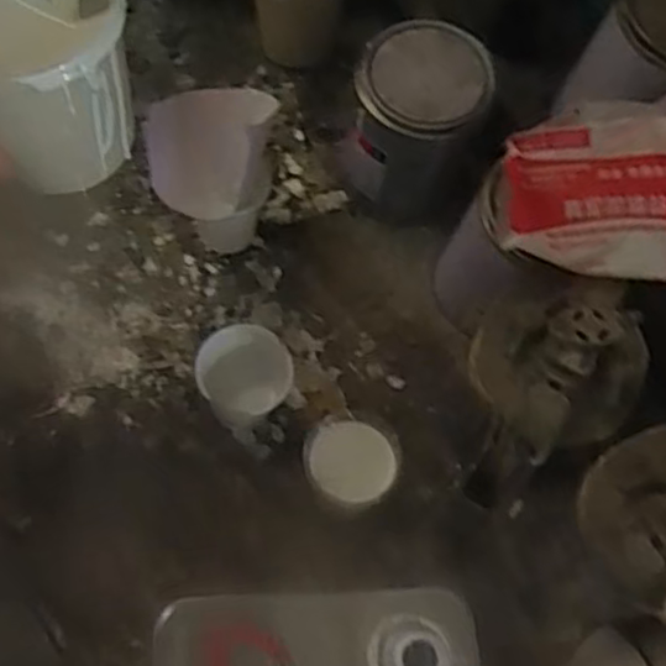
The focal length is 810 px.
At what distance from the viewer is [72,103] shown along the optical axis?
0.328 meters

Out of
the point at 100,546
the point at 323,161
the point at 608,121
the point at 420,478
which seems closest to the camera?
the point at 608,121

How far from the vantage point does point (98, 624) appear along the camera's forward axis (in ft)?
1.888

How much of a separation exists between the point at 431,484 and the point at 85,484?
0.893 feet

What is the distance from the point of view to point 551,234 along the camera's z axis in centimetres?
52.3

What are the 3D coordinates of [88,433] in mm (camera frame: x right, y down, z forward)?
(-195, 80, 632)

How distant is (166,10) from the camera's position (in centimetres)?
77.9

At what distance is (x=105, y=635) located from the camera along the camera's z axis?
573 millimetres

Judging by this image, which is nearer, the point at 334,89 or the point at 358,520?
the point at 358,520

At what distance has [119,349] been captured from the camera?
0.657m

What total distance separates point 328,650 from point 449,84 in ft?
1.366

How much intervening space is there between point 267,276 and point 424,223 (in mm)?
145

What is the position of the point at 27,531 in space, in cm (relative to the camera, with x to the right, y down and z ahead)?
(-23.2, 15.1, 59.7)

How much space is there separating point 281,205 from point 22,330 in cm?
24.6

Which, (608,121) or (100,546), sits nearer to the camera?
(608,121)

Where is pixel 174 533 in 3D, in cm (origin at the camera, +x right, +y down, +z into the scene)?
(-12.1, 15.2, 60.7)

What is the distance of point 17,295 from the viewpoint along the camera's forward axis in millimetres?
667

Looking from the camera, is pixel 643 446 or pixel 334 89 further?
pixel 334 89

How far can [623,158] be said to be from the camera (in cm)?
51.0

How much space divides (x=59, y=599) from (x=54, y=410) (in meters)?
0.146

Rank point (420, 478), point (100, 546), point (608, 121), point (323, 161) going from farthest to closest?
point (323, 161) → point (420, 478) → point (100, 546) → point (608, 121)

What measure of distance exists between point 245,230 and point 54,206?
0.552 ft

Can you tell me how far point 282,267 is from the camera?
2.277 feet
